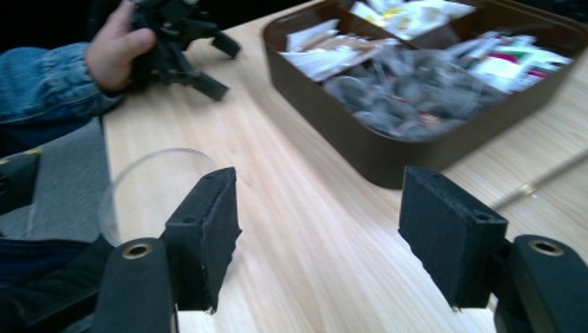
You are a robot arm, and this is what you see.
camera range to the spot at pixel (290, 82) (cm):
32.1
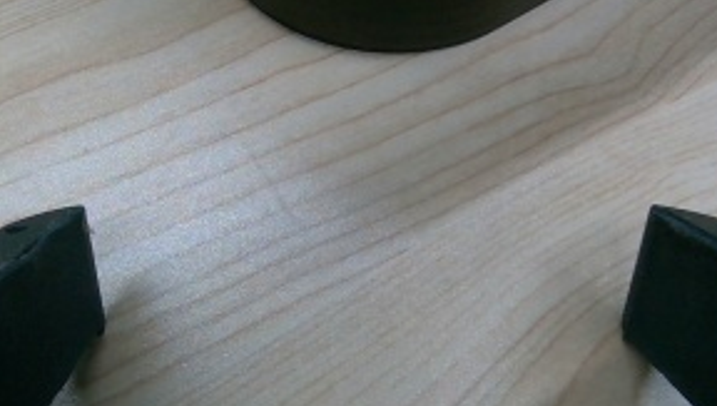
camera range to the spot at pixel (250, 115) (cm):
11.4
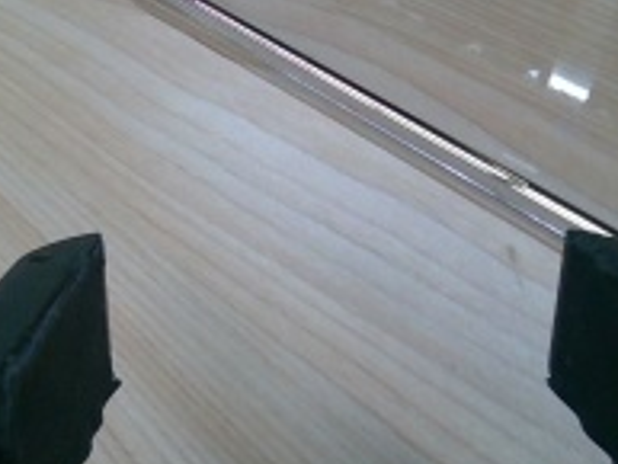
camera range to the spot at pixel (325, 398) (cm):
14.3
